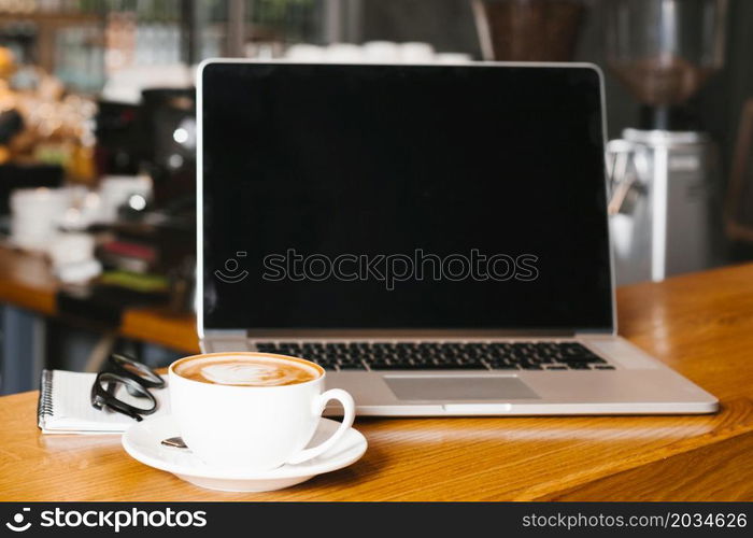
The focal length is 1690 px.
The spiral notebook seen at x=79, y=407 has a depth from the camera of 115 centimeters.
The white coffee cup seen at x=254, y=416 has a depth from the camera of 101 centimeters.
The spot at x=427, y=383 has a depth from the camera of 123 centimeters.
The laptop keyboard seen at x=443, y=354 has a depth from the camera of 131 centimeters.
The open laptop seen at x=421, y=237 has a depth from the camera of 137 centimeters.
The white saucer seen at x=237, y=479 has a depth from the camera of 102 centimeters.
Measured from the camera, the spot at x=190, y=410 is 102 centimeters away.
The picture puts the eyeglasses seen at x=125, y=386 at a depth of 121 centimeters.
